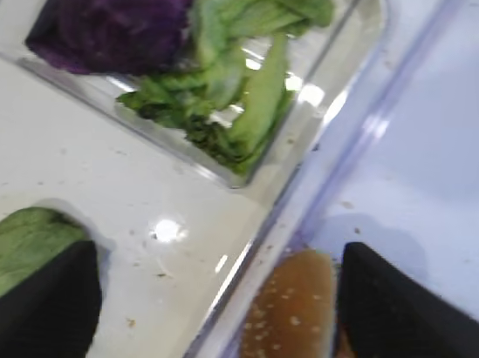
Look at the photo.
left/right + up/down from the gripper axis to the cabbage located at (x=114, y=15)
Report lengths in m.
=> Move the gripper 0.058 meters to the left and 0.060 meters up.
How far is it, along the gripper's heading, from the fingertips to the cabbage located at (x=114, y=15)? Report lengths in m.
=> It's 0.155 meters.
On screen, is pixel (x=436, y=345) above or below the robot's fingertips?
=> In the camera image, pixel (x=436, y=345) is below the robot's fingertips.
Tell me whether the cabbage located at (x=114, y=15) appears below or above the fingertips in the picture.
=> The cabbage located at (x=114, y=15) appears above the fingertips in the picture.
